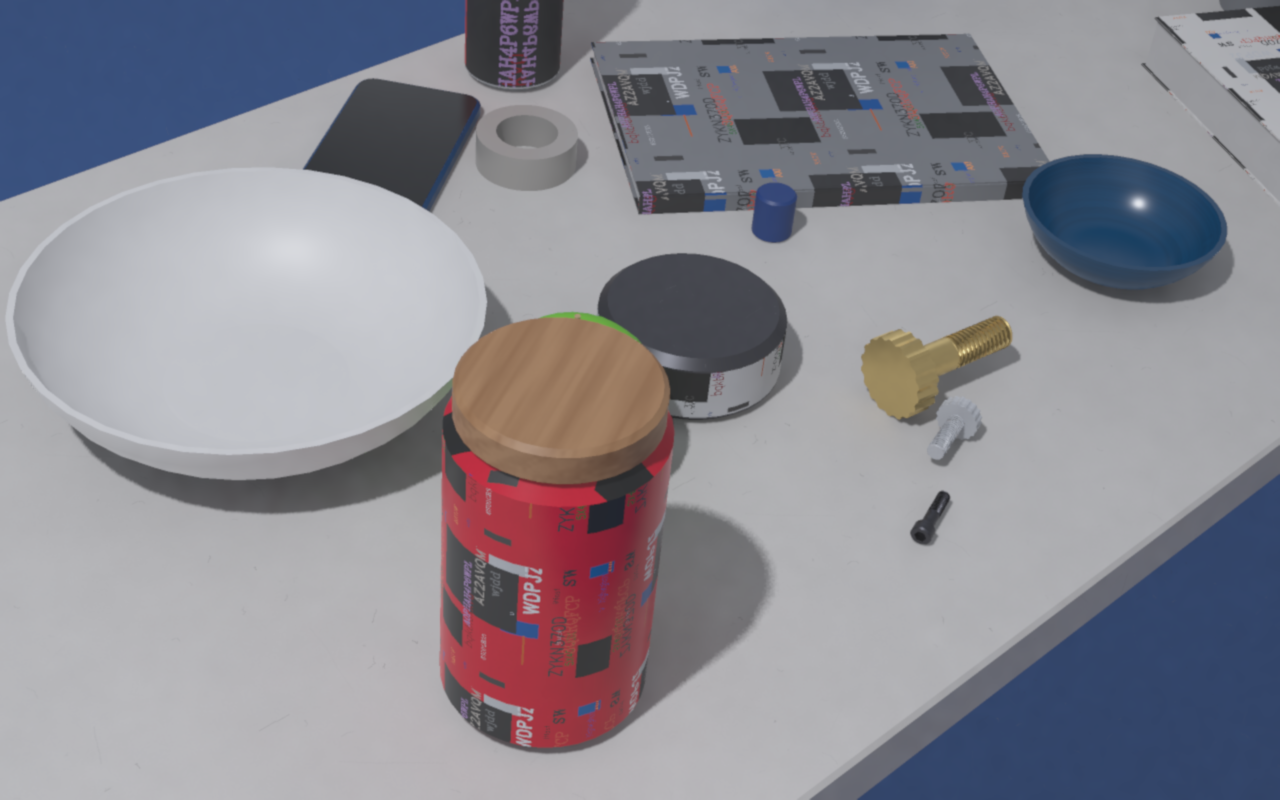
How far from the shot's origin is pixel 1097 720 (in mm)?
1735

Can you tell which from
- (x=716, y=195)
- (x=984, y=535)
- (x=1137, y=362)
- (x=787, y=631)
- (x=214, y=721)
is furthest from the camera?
(x=716, y=195)

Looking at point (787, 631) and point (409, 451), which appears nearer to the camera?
point (787, 631)

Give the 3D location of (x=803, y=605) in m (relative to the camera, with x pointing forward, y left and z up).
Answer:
(0.735, -0.065, -0.082)

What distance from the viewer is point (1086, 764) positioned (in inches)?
66.69

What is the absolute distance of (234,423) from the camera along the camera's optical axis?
78.5 cm

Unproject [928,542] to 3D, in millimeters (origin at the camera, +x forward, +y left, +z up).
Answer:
(764, -119, -59)

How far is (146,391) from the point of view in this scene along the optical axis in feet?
2.609

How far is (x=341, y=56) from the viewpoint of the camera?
100.36 inches

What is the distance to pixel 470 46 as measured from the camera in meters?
1.007

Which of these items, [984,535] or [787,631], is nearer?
[787,631]

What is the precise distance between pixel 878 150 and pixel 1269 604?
108.4cm

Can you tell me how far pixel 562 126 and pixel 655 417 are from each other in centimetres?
39.5

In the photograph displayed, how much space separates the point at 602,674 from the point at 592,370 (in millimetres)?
112

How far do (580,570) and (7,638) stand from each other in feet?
0.769

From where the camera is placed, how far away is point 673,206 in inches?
36.80

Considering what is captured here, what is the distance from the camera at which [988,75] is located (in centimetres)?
104.8
